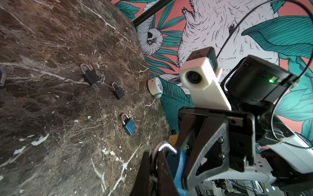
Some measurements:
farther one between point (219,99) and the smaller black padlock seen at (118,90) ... The smaller black padlock seen at (118,90).
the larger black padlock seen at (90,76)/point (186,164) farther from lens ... The larger black padlock seen at (90,76).
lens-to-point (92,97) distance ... 10.7 inches.
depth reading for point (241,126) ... 5.4 inches.
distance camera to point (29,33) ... 7.7 inches.
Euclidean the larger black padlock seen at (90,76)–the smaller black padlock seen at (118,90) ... 3.7 inches.
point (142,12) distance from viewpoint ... 27.7 inches.
